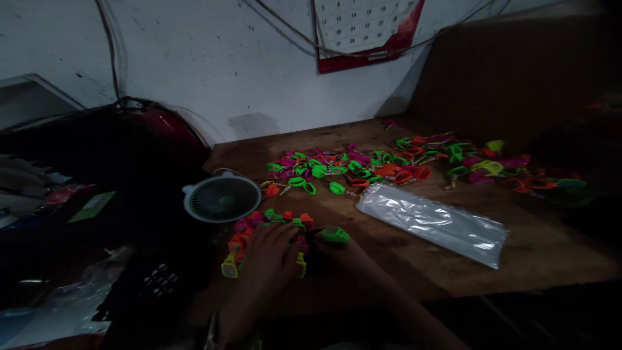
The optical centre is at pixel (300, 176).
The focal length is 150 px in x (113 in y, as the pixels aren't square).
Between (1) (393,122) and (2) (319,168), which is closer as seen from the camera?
(2) (319,168)

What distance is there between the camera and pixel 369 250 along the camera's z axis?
0.36 m

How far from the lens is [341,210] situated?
0.44 metres

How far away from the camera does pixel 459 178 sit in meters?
0.46

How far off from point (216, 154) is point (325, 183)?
0.61 meters

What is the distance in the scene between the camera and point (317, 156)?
58.3 centimetres

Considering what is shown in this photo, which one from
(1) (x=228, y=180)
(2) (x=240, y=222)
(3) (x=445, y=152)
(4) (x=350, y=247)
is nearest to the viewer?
(4) (x=350, y=247)

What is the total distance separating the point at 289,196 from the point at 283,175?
0.12m

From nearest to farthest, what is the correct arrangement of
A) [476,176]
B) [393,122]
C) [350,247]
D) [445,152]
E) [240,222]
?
[350,247] < [240,222] < [476,176] < [445,152] < [393,122]

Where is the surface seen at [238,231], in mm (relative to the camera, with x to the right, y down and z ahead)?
(-140, 165, 348)

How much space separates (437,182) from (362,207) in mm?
265

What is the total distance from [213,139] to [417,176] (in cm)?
100.1

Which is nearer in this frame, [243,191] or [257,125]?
[243,191]

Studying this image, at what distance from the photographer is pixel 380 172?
1.635ft

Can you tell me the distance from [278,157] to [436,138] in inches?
25.15

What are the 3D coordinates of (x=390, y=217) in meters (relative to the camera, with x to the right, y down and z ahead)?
(0.235, 0.143, 0.398)

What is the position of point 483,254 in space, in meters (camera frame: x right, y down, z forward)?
(0.366, 0.208, 0.306)

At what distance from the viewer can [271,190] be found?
51.2 cm

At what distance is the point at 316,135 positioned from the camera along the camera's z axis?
2.645ft

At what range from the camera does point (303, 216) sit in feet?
1.08

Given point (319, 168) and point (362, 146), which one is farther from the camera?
point (362, 146)

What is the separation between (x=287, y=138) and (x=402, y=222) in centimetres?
70.3

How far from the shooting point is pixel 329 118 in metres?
0.84
